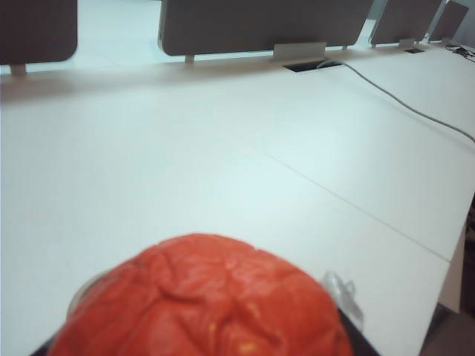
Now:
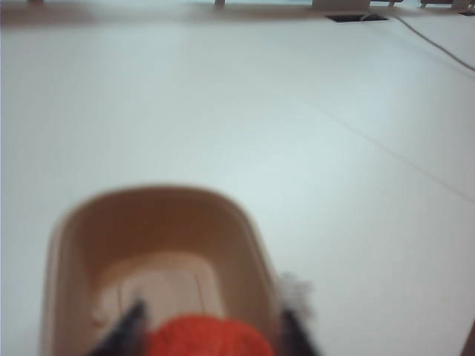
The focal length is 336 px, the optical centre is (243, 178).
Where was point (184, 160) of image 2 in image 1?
[168, 226]
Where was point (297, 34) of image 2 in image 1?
[260, 88]
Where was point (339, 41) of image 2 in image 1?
[298, 92]
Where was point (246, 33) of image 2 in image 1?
[214, 91]
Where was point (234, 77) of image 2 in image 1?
[206, 138]
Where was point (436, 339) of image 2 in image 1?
out of view
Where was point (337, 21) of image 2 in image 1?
[294, 71]
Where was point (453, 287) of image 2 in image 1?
[399, 322]
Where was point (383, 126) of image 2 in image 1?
[338, 175]
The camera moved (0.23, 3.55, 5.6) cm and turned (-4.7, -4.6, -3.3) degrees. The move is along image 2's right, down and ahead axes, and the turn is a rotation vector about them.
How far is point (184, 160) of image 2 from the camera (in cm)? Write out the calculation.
Same point in image 1: (168, 226)
Lens distortion: small
Corrected for the turn = (168, 226) rotated by (4.7, 4.6, 3.3) degrees = (195, 194)
Disparity in y = 194 - 160 = 34 px
Pixels from centre = 194 - 178 = 16 px
Depth = (focal length · move down - pixels from centre · move ahead) / disparity = (336 · 3.55 - 16 · 5.6) / 34 = (1192.8 - 89.6) / 34 = 1103.2 / 34 = 32.4 cm
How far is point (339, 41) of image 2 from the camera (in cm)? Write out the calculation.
Same point in image 1: (298, 92)
Lens distortion: small
Corrected for the turn = (298, 92) rotated by (4.7, 4.6, 3.3) degrees = (334, 64)
Disparity in y = 64 - 41 = 23 px
Pixels from centre = 64 - 178 = -114 px
Depth = (focal length · move down - pixels from centre · move ahead) / disparity = (336 · 3.55 - (-114) · 5.6) / 23 = (1192.8 - (-638.4)) / 23 = 1831.2 / 23 = 79.6 cm
